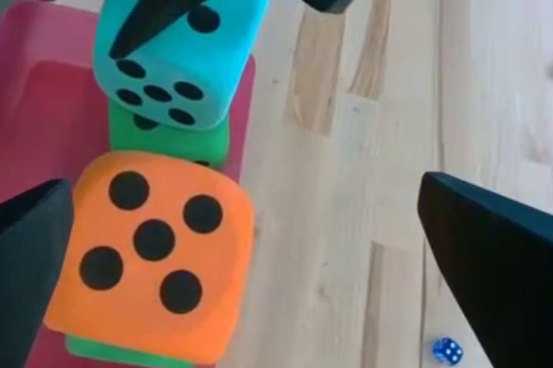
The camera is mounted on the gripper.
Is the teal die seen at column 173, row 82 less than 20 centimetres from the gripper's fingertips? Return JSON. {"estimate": true}
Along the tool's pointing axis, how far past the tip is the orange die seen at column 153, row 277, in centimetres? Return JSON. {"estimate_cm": 6.0}
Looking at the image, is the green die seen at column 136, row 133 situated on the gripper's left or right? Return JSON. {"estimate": "left"}
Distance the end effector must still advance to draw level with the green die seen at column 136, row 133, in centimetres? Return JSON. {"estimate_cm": 18.4}
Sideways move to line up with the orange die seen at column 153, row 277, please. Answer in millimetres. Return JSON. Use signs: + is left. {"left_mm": 34}
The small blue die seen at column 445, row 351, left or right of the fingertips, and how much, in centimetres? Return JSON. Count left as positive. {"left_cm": -15.8}
